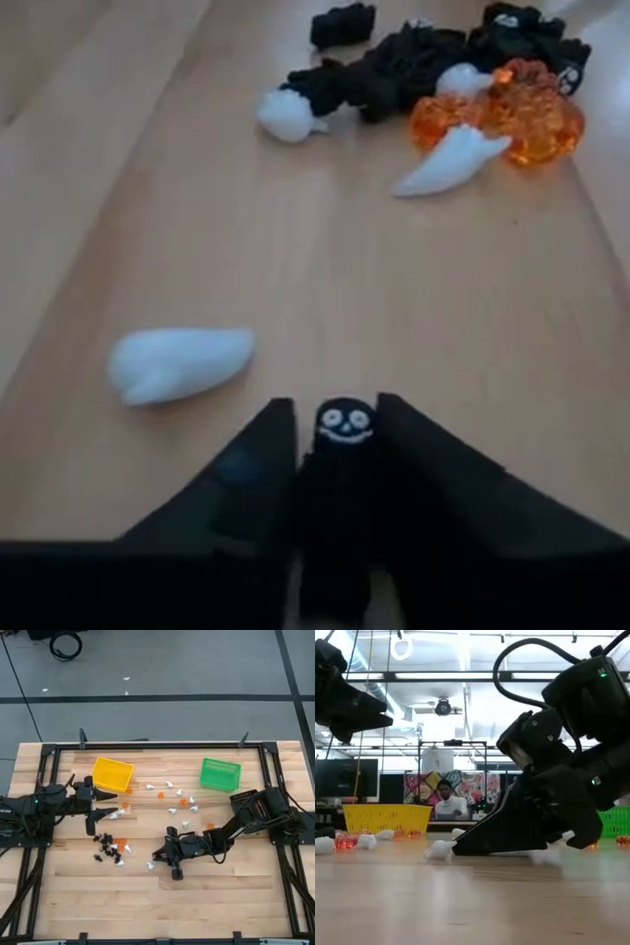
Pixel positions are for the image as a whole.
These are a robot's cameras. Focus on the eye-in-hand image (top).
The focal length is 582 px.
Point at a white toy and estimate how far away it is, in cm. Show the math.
Pixel: (176, 364)
Endpoints: (107, 371), (250, 358)
Size in the image = √((250 − 107)² + (371 − 358)²) = 144 px
True size ≈ 2.8 cm
Depth = focal length × true size / size in the image = 582 × 2.8 / 144 = 11.3 cm
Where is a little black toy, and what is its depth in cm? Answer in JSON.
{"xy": [344, 430], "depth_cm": 9.4}
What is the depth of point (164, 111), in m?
0.189
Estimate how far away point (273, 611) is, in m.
0.073
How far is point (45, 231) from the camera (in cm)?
14.7
